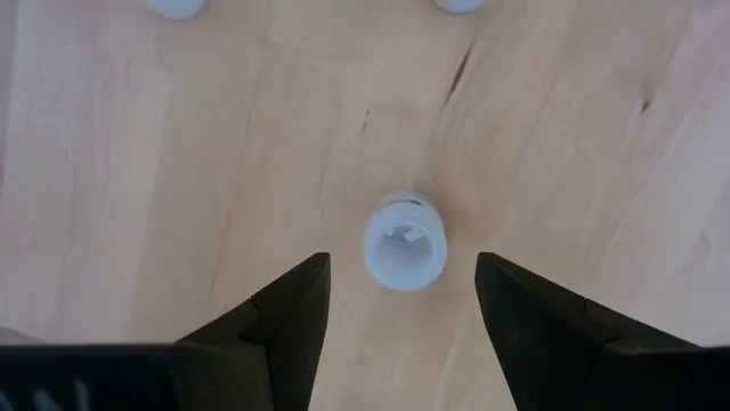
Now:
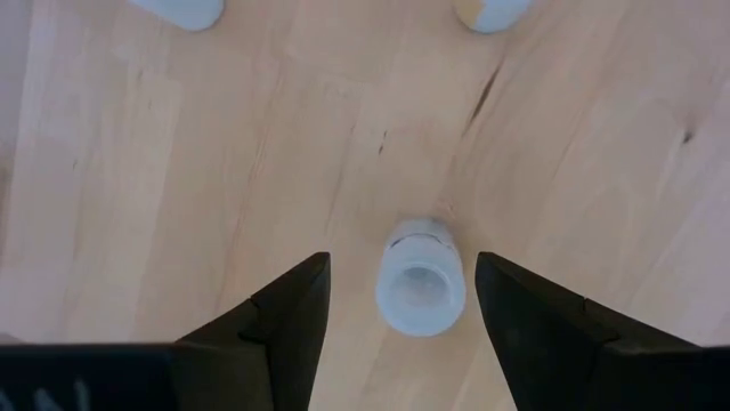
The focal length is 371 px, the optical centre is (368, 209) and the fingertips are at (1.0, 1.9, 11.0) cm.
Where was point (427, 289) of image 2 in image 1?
[411, 246]
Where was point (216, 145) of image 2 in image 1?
[205, 130]
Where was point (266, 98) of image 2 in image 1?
[253, 82]
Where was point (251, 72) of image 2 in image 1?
[237, 57]
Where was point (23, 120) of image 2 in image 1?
[10, 111]
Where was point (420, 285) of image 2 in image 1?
[404, 243]
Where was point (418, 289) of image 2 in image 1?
[403, 247]
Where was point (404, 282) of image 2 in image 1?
[389, 242]
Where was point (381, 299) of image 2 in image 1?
[369, 261]
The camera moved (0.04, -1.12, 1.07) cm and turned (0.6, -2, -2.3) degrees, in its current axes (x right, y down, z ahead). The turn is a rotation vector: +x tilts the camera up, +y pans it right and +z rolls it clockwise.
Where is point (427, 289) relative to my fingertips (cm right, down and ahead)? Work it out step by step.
Same point in image 1: (411, 246)
Lens distortion: small
Corrected for the turn = (411, 246) rotated by (-0.6, 2, 2.3) degrees = (423, 252)
Disparity in y = 252 - 289 = -37 px
Pixels from centre = 252 - 209 = 43 px
Depth = (focal length * move down - pixels from centre * move ahead) / disparity = (371 * (-1.12) - 43 * 1.07) / (-37) = (-415.52 - 46.01) / (-37) = -461.53 / (-37) = 12.5 cm
Right of the camera = (x - centre x) * depth / focal length = (427 - 368) * 12.5 / 371 = 2.0 cm
Down from the camera = (y - centre y) * depth / focal length = (289 - 209) * 12.5 / 371 = 2.7 cm
From the fingertips = (right, down, depth) - fingertips = (2.0, 2.7, 12.5) - (1.0, 1.9, 11.0) = (1.0, 0.8, 1.5) cm
Would closing now pinch that exact spot? maybe
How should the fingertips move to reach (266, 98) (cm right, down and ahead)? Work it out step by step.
Same point in image 1: (253, 82)
Lens distortion: small
Corrected for the turn = (253, 82) rotated by (-0.6, 2, 2.3) degrees = (272, 83)
Disparity in y = 83 - 98 = -15 px
Pixels from centre = 83 - 209 = -126 px
Depth = (focal length * move down - pixels from centre * move ahead) / disparity = (371 * (-1.12) - (-126) * 1.07) / (-15) = (-415.52 - (-134.82)) / (-15) = -280.7 / (-15) = 18.7 cm
Right of the camera = (x - centre x) * depth / focal length = (266 - 368) * 18.7 / 371 = -5.1 cm
Down from the camera = (y - centre y) * depth / focal length = (98 - 209) * 18.7 / 371 = -5.6 cm
From the fingertips = (right, down, depth) - fingertips = (-5.1, -5.6, 18.7) - (1.0, 1.9, 11.0) = (-6.1, -7.5, 7.7) cm
Would closing now pinch that exact spot? no
